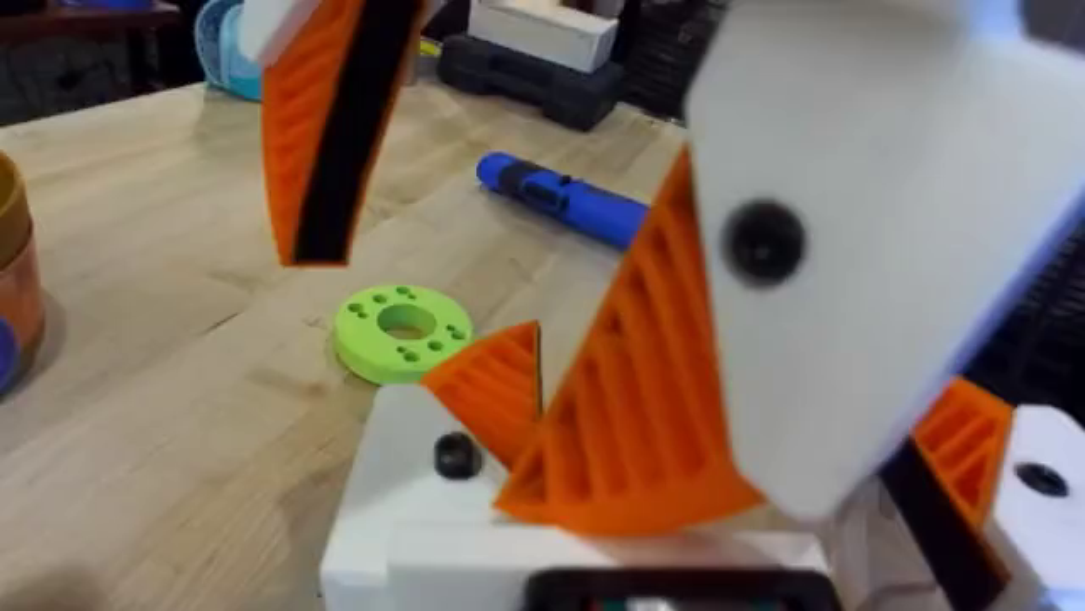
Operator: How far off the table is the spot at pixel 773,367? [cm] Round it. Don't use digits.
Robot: Twenty-three centimetres
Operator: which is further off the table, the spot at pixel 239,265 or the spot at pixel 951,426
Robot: The spot at pixel 951,426
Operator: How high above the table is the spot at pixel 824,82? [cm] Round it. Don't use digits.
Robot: Twenty-six centimetres
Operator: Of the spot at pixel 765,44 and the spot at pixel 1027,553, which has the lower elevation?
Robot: The spot at pixel 1027,553
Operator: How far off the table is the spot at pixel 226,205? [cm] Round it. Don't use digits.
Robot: Zero centimetres
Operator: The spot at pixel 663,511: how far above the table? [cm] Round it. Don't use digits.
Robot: Twenty centimetres
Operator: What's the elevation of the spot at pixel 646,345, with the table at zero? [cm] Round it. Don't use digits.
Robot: Twenty-two centimetres
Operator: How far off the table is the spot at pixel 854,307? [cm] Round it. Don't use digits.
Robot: Twenty-five centimetres
